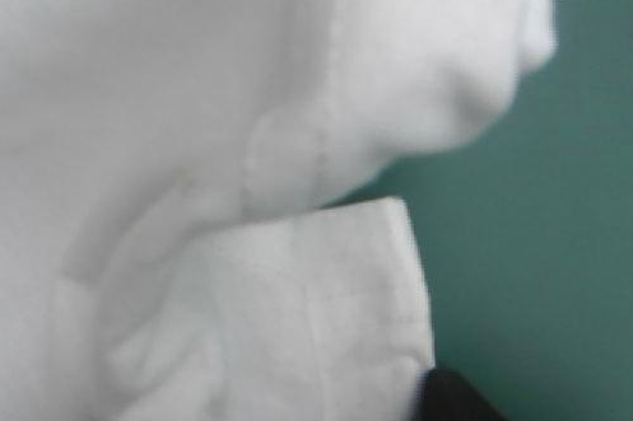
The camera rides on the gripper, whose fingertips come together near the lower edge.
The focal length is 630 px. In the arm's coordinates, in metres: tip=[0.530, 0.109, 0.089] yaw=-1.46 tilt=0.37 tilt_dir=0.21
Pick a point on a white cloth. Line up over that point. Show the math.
White cloth: pixel (103, 117)
Spot straight below the gripper: (320, 412)
Error right in the image ≈ -0.045 m
Error up in the image ≈ 0.057 m
Image right, in the arm's axes = (cos(yaw), sin(yaw)) = (cos(-1.46), sin(-1.46)) = (0.111, -0.994)
Image up, in the arm's axes = (-sin(yaw), cos(yaw)) = (0.994, 0.111)
Move = error right · image right + error up · image up = -0.045 · (0.111, -0.994) + 0.057 · (0.994, 0.111) = (0.052, 0.051) m
Target = tip + move = (0.530, 0.109) + (0.052, 0.051) = (0.582, 0.160) m
Distance to move = √(0.052² + 0.051²) = 0.073 m
Lined up to begin with (within 0.02 m)? 0.073 ≥ 0.02, so no
